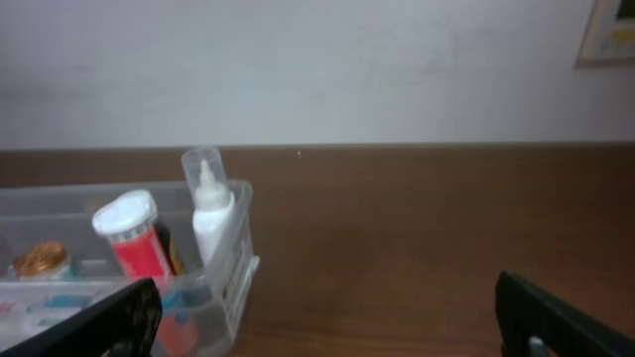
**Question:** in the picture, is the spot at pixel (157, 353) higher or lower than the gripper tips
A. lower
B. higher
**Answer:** A

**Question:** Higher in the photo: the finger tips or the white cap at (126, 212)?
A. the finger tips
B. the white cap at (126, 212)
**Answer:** B

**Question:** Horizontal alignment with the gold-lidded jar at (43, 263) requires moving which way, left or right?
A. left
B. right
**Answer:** A

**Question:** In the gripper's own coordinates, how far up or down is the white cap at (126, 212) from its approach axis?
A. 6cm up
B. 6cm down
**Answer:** B

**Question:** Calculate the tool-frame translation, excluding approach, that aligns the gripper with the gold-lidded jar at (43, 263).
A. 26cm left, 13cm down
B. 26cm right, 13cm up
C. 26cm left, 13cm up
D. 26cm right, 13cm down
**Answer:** A

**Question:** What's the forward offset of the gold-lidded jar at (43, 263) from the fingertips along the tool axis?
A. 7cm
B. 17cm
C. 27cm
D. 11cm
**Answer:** B

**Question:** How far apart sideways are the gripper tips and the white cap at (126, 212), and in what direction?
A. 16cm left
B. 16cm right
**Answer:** A

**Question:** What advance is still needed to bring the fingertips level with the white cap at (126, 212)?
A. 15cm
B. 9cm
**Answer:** A

